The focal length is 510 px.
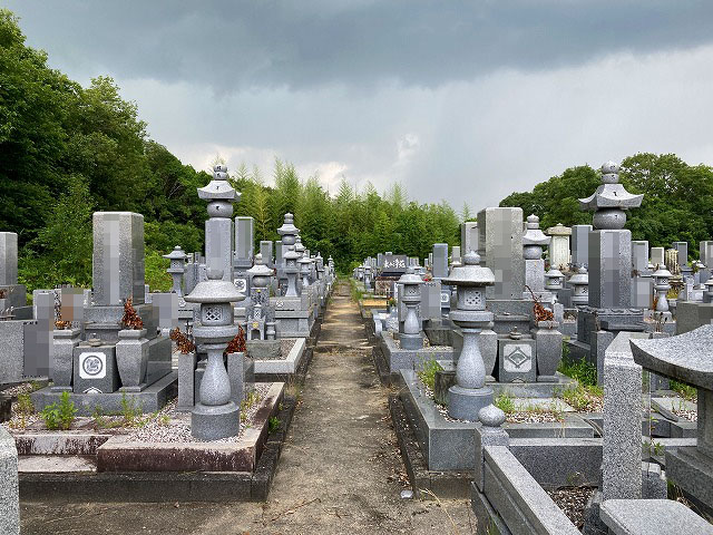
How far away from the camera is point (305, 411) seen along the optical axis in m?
6.69

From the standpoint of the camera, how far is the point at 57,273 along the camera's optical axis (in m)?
15.0

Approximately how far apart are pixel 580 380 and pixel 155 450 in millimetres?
4731

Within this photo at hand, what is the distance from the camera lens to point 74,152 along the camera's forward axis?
24.7m

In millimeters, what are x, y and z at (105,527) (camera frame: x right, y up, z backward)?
(-1827, -1892, -3686)

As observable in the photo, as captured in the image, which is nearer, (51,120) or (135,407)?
(135,407)

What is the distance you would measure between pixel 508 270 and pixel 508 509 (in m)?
4.03

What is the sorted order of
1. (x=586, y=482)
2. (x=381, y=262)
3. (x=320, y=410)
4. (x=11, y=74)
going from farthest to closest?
(x=381, y=262) → (x=11, y=74) → (x=320, y=410) → (x=586, y=482)

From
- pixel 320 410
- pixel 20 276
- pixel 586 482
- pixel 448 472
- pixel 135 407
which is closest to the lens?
pixel 586 482

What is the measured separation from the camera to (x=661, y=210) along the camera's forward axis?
1293 inches

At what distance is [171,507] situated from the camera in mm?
3990

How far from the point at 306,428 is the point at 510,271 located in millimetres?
3165

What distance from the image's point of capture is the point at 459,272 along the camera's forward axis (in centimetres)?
488

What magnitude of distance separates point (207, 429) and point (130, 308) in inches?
81.5

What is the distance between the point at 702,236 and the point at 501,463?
118 feet

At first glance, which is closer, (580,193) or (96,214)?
(96,214)

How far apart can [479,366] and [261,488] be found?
2.19 m

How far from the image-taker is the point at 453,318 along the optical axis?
15.5ft

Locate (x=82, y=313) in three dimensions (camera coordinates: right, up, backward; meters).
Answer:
(-3.27, -0.55, -6.06)

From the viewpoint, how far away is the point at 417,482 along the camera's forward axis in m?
4.19

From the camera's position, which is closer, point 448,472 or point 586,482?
point 586,482

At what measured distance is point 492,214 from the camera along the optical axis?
6.45 m

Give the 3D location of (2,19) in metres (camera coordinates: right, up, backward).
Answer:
(-13.86, 9.71, -19.86)
